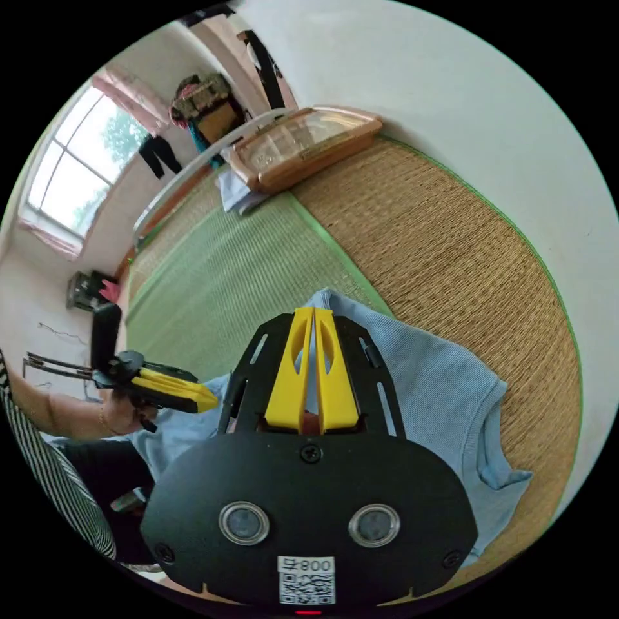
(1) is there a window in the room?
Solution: Yes, there's a bright window on the left side.
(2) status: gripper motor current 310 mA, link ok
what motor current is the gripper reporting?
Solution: The gripper motor current is 310 mA.
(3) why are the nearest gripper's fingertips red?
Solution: They aren't red, the fingertips on that gripper are yellow.
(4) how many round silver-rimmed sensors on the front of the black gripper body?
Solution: two
(5) Depth order question: does the shirt at [438, 400] come after the straw-coloured mat at [451, 257] going away from the camera? True or false?
Solution: False
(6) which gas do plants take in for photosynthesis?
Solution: carbon dioxide
